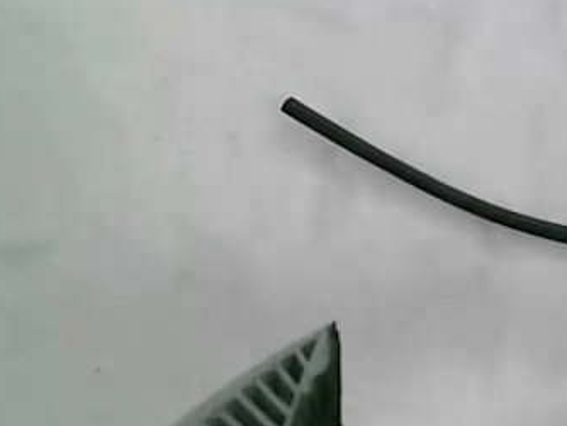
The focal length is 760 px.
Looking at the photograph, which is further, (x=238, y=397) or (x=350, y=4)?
(x=350, y=4)

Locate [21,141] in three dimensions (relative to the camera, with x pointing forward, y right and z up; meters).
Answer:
(0.193, -0.062, 0.017)

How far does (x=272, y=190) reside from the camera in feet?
0.58

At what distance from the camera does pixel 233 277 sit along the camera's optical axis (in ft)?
0.57

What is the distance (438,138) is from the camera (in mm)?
168

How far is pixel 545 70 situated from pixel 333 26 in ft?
0.16

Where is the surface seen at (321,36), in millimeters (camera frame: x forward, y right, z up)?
(178, 9, 41)

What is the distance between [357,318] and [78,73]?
0.292ft

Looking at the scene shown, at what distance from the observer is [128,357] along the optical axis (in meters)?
0.18

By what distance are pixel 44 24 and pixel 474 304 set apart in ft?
0.40

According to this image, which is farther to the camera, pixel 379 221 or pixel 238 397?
pixel 379 221

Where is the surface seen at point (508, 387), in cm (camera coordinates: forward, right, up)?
(15.7, 4.7, -3.7)

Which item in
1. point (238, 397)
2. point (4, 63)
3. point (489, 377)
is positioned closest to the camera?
point (238, 397)

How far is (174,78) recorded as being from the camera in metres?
0.19

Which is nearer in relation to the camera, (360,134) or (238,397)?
(238,397)

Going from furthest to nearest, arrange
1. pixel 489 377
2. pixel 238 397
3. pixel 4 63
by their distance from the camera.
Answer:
1. pixel 4 63
2. pixel 489 377
3. pixel 238 397

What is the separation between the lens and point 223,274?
0.18 m

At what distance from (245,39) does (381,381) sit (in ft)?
0.28

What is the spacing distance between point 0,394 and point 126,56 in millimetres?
83

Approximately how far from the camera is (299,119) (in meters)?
0.17

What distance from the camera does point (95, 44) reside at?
0.629ft

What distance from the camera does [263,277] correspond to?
17.4 cm
